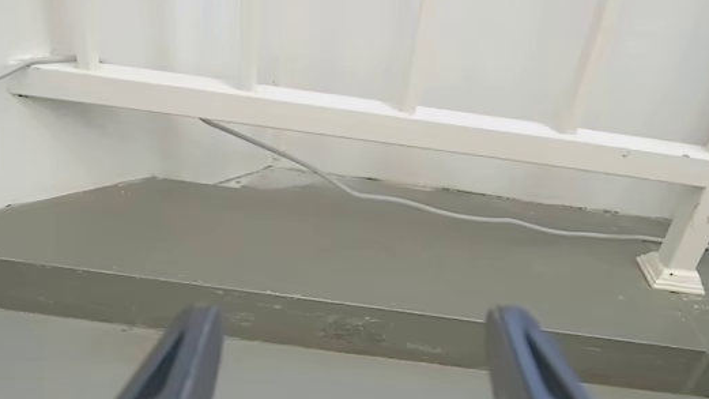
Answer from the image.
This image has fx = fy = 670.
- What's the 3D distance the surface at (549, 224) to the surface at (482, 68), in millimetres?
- approx 257 millimetres
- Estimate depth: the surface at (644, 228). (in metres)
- That's 1.053 metres.
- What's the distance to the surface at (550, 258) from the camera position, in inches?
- Roughly 36.7 inches.
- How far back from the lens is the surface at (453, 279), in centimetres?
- Around 85.1 centimetres.
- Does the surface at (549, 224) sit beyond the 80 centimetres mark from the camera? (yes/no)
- yes
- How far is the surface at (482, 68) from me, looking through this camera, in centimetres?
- I'd say 104.9 centimetres.
